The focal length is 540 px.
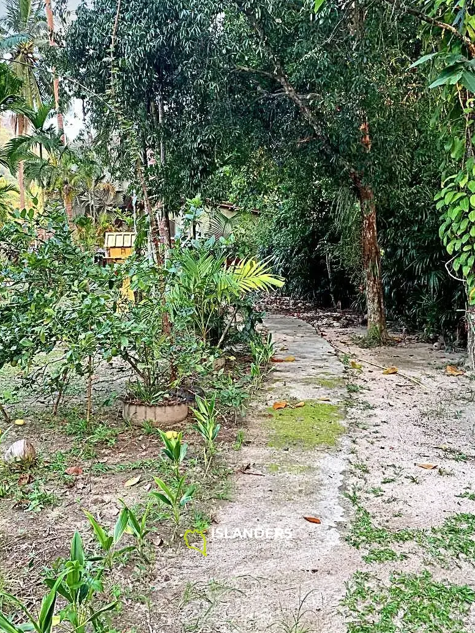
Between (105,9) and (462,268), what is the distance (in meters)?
3.68

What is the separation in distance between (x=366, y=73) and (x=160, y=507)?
374 centimetres

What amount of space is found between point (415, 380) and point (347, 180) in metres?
2.20

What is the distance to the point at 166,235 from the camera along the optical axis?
4.52m

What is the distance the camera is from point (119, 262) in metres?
3.21

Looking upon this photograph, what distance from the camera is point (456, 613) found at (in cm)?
160

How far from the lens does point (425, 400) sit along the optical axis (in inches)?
146

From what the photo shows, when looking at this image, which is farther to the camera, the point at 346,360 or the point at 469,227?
the point at 346,360

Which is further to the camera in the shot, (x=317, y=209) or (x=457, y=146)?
(x=317, y=209)

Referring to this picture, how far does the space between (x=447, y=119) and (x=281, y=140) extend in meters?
1.72

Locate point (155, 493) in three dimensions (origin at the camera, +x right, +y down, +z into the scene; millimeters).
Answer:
(-294, 633, 1975)

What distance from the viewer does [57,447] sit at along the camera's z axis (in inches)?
111

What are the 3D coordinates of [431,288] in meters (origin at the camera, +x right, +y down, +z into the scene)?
(1.91, -0.28, 5.33)

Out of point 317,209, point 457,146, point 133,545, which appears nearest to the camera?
point 133,545

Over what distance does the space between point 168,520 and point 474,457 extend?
158 centimetres

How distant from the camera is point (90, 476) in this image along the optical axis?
8.19ft

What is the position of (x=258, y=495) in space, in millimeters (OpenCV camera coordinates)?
(90, 761, 2342)

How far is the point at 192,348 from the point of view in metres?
2.97

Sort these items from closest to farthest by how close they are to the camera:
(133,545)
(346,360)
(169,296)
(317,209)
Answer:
1. (133,545)
2. (169,296)
3. (346,360)
4. (317,209)

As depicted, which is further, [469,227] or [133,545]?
[469,227]

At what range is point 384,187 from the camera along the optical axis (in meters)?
5.31

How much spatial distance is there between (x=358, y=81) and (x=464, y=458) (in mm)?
3049

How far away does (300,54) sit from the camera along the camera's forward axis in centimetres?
432
